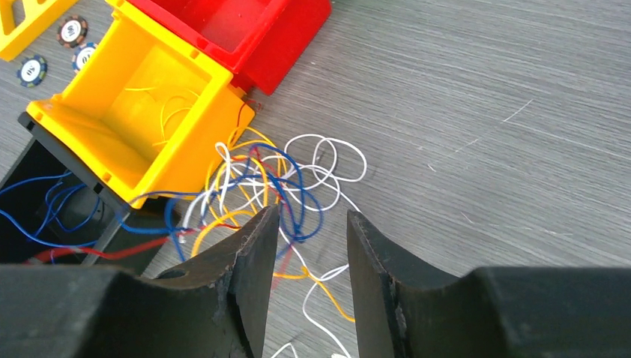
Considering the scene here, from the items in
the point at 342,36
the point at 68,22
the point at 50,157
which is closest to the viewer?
the point at 342,36

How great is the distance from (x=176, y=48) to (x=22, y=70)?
0.927ft

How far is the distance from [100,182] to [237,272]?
21.5cm

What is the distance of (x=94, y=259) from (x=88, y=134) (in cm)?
11.0

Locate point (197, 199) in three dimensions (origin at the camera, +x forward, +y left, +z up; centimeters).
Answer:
(30.3, 11.0, -1.9)

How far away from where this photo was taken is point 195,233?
0.302 m

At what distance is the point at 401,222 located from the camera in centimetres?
26.3

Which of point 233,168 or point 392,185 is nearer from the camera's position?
point 392,185

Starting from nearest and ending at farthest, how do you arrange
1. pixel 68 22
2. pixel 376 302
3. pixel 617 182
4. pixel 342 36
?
pixel 376 302 → pixel 617 182 → pixel 342 36 → pixel 68 22

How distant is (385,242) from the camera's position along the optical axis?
0.335ft

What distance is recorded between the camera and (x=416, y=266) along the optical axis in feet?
0.270

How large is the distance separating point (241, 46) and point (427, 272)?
209mm

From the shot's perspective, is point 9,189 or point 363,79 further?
point 9,189

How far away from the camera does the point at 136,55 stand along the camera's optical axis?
332mm

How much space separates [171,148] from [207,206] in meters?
0.087

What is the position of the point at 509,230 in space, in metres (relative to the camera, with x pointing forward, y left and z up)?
(0.245, -0.148, -0.039)

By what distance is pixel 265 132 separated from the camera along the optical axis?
303 millimetres

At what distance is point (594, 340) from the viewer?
0.030 m

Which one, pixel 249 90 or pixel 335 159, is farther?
pixel 249 90

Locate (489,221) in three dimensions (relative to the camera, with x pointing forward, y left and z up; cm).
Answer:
(24.9, -13.5, -3.3)

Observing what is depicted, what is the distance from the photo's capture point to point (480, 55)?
0.888 ft

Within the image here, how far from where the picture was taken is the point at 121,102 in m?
0.339

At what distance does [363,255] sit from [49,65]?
0.460 meters
